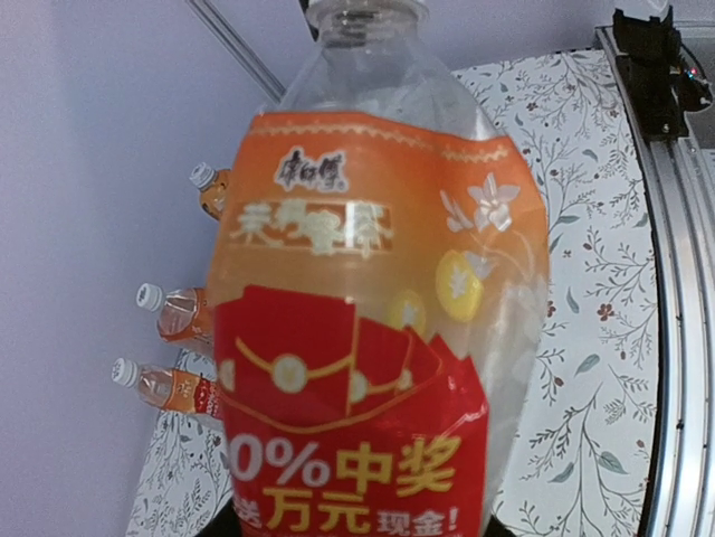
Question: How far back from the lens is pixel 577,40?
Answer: 558 millimetres

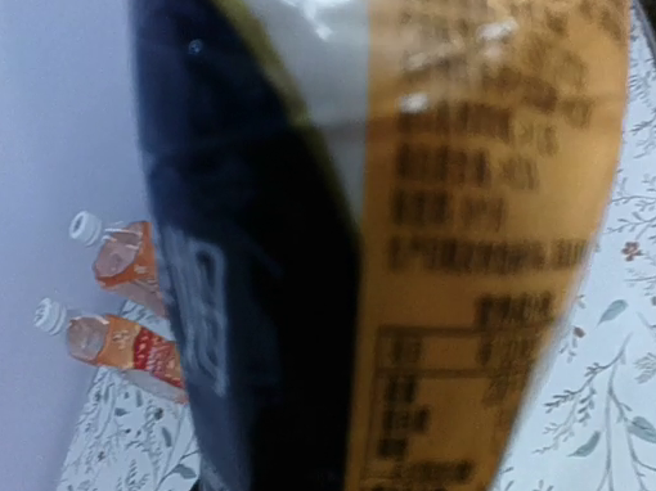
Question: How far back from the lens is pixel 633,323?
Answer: 285 millimetres

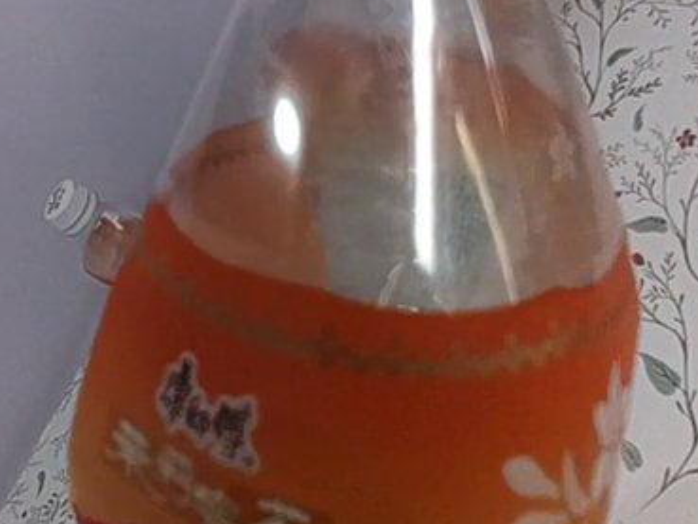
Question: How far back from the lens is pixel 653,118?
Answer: 397 millimetres

